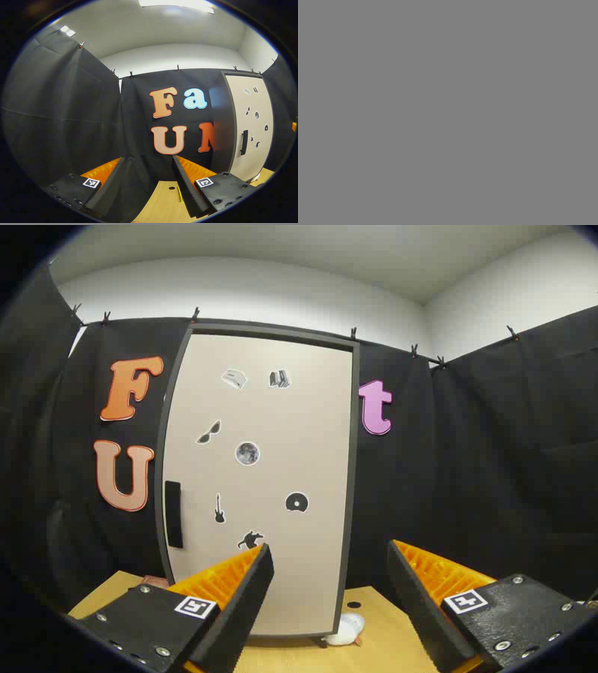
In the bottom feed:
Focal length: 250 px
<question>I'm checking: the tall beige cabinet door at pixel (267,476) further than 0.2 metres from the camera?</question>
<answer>yes</answer>
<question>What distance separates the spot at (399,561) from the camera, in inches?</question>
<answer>4.7 inches</answer>
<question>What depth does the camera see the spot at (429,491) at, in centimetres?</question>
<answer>94.2 centimetres</answer>
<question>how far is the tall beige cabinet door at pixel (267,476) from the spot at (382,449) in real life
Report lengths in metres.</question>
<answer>0.890 metres</answer>
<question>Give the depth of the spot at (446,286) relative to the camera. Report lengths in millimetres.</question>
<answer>1164 millimetres</answer>
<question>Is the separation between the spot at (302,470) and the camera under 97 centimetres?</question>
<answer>yes</answer>
